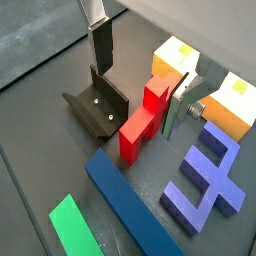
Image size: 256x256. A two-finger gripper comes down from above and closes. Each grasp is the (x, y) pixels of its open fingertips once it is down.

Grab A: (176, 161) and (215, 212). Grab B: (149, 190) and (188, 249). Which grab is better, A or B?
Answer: A

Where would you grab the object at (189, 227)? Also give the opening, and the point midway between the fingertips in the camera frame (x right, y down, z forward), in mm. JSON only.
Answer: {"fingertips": [[180, 156], [211, 214]], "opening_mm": 90, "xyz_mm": [128, 76, 286]}

